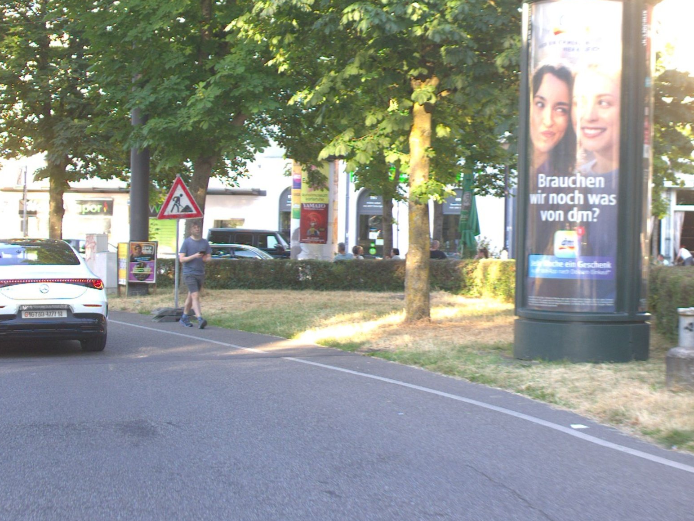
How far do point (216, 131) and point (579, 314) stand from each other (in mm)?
14432

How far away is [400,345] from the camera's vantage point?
20.0 meters

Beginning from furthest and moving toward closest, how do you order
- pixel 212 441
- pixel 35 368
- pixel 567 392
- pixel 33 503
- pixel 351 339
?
pixel 351 339
pixel 35 368
pixel 567 392
pixel 212 441
pixel 33 503

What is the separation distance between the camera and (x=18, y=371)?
57.1 ft

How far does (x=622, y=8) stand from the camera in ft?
54.8

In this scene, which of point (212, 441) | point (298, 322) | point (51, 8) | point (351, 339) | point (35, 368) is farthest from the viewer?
point (51, 8)

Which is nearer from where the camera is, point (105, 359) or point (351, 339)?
point (105, 359)

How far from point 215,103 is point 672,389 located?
624 inches

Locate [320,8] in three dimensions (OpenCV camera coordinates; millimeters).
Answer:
(-328, -3062, 18833)

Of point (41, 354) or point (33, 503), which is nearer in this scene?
point (33, 503)

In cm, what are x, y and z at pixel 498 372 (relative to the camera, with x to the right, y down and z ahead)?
(160, 117, 1619)

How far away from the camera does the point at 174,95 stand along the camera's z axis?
95.3ft

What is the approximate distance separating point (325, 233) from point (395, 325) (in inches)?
843

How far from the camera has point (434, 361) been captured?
1767 cm

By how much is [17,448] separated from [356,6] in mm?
11846

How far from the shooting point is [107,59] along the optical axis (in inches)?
1250

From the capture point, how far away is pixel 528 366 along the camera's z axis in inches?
655

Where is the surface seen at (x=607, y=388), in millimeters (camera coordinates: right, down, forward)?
(2359, 1148, 13937)

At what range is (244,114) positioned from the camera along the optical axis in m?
30.7

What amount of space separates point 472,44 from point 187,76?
13.5 metres

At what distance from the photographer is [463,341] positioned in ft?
64.6

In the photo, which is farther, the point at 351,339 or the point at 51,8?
the point at 51,8

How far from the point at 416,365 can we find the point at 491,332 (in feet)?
12.0
